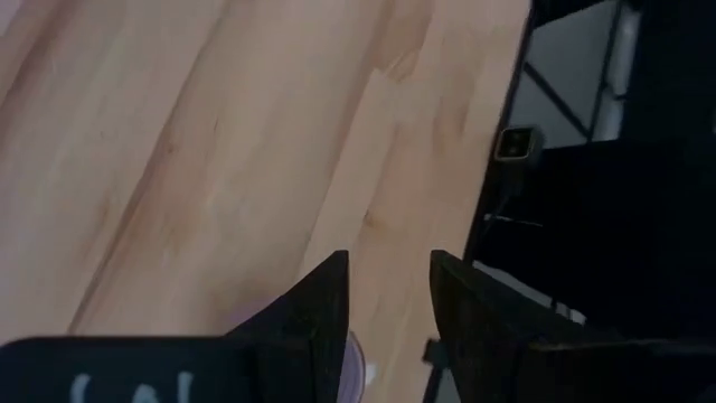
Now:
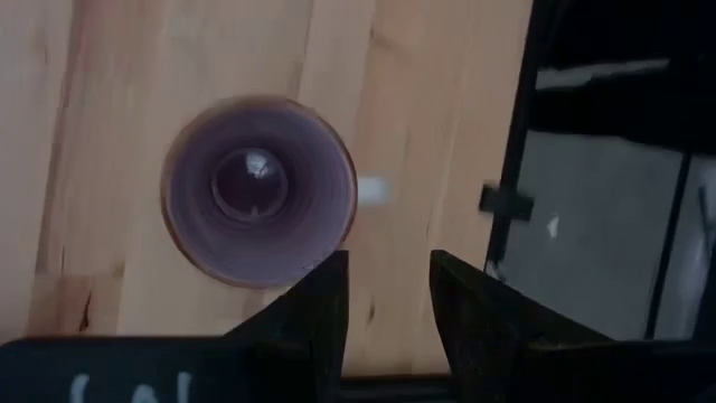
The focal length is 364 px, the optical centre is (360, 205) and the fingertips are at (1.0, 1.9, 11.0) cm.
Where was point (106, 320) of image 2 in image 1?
out of view
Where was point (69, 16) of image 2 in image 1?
[136, 183]
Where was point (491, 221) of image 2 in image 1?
[430, 369]
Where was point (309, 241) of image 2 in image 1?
out of view
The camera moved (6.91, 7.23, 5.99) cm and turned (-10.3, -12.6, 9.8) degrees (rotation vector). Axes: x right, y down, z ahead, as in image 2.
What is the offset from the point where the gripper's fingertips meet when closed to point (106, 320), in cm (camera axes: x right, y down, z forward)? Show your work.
Match in image 1: out of view, so can't triangulate
Depth by eye ~ 23.4 cm
Right of the camera ~ -16.6 cm
Down from the camera ~ 7.5 cm
From the fingertips = (right, down, depth) - fingertips = (-16.6, 7.5, 23.4) - (1.0, 1.9, 11.0) = (-17.6, 5.6, 12.4) cm
Between the fingers? no
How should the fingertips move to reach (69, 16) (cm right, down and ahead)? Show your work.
Match in image 1: (136, 183)
Lens distortion: small
With the camera's turn undone = (136, 183) rotated by (10.3, 12.6, -9.8) degrees = (226, 151)
Parallax in x = 226 - 69 = 157 px
Pixels from centre = 226 - 360 = -134 px
Depth = (focal length * move right - pixels from centre * move ahead) / parallax = (364 * 6.91 - (-134) * 5.99) / 157 = (2515.24 - (-802.66)) / 157 = 3317.9 / 157 = 21.1 cm
Right of the camera ~ -17.1 cm
Down from the camera ~ -11.1 cm
From the fingertips = (right, down, depth) - fingertips = (-17.1, -11.1, 21.1) - (1.0, 1.9, 11.0) = (-18.1, -13.0, 10.1) cm
Between the fingers? no
